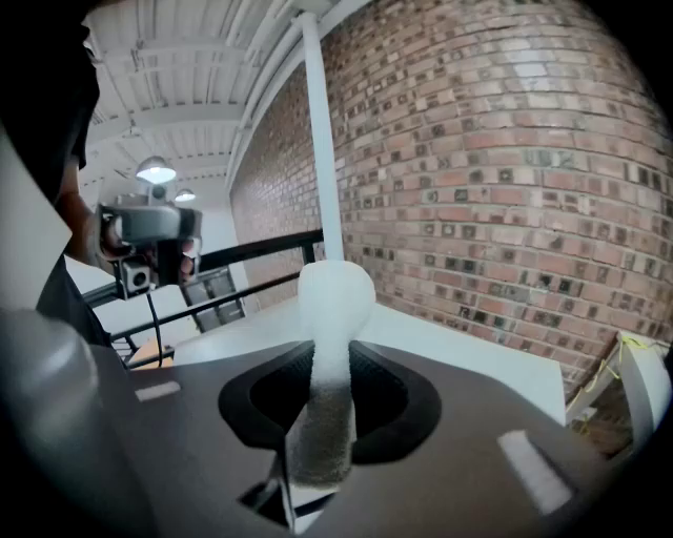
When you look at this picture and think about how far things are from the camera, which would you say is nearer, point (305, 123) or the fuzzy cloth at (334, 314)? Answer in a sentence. Of the fuzzy cloth at (334, 314) and point (305, 123), the one nearer the lens is the fuzzy cloth at (334, 314).
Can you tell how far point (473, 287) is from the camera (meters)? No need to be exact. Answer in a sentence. Looking through the camera, point (473, 287) is about 0.44 m away.
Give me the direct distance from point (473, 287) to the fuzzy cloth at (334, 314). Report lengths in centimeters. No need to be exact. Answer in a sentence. The Euclidean distance from point (473, 287) to the fuzzy cloth at (334, 314) measures 58 cm.
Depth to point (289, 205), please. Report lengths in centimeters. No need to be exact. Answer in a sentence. Along the camera's viewing axis, point (289, 205) is 133 cm out.
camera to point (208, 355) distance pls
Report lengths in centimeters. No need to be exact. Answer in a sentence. The z-distance from the camera to point (208, 355) is 30 cm.
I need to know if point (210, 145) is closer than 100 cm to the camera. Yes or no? No
